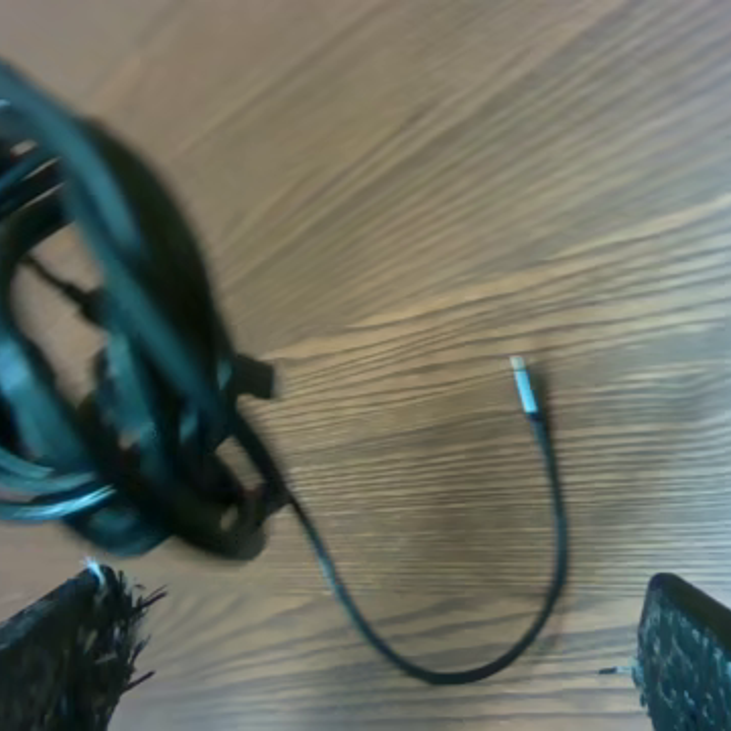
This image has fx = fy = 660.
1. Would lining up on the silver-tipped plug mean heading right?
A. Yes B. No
A
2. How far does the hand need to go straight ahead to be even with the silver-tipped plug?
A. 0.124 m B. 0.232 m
B
